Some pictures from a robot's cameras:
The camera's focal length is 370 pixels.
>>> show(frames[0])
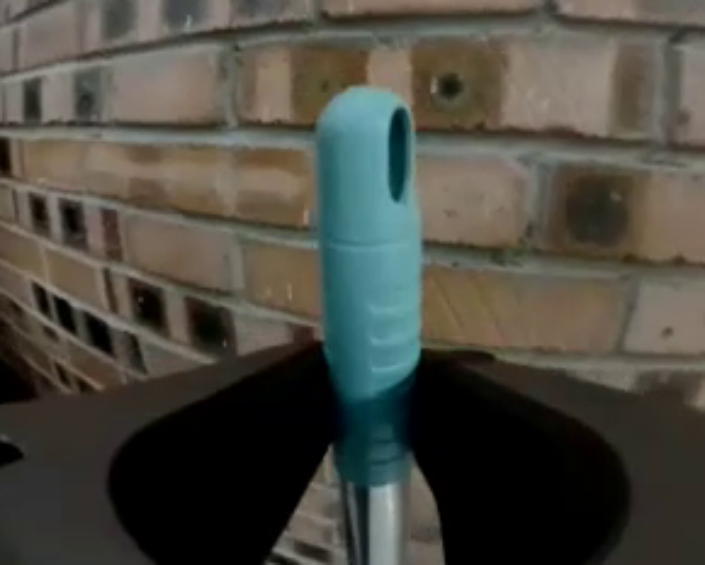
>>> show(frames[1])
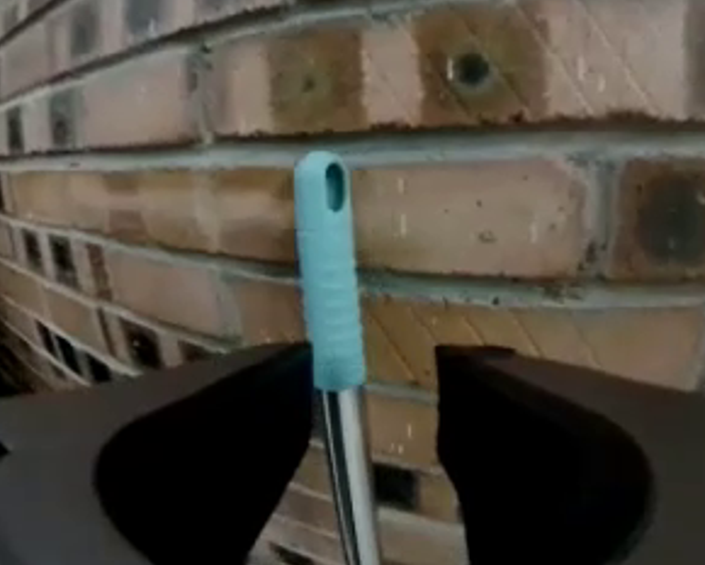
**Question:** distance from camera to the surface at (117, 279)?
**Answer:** approx. 26.1 centimetres

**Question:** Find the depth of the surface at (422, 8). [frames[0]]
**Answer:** approx. 14.4 centimetres

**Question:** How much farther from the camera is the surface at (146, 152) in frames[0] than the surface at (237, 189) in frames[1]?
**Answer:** 6.4 centimetres

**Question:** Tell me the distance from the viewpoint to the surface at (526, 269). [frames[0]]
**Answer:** approx. 18.8 centimetres

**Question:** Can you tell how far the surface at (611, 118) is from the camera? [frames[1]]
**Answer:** approx. 10.3 centimetres

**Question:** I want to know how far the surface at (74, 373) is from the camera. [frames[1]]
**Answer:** approx. 38.9 centimetres

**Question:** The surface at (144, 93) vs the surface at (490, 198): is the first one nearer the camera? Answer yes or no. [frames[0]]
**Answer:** no

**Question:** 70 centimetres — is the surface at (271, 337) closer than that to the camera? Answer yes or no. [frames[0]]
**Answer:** yes

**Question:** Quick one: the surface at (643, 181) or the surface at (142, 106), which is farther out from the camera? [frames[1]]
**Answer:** the surface at (142, 106)

